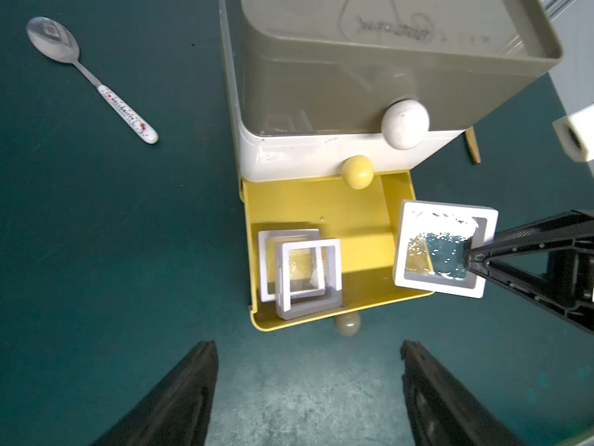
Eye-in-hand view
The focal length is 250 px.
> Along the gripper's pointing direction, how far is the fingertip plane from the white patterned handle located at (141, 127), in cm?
22.7 centimeters.
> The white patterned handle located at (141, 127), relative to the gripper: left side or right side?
Left.
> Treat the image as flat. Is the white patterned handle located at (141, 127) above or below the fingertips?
Above.
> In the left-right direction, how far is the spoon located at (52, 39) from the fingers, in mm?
Left by 282 millimeters.
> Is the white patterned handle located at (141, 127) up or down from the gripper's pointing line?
Up.
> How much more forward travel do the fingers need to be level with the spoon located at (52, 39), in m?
0.262 meters.
